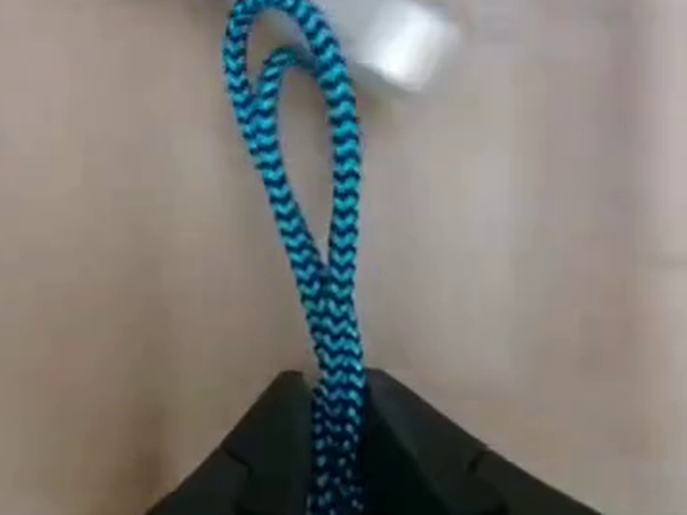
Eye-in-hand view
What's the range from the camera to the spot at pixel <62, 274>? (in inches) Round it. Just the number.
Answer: 4
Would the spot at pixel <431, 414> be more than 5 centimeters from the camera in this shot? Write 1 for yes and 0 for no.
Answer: 1
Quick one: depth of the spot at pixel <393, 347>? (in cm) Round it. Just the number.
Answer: 12
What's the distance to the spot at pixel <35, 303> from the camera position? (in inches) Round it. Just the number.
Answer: 4
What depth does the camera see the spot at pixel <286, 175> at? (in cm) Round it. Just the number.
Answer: 11
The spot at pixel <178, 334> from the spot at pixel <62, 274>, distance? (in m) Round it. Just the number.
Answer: 0.02
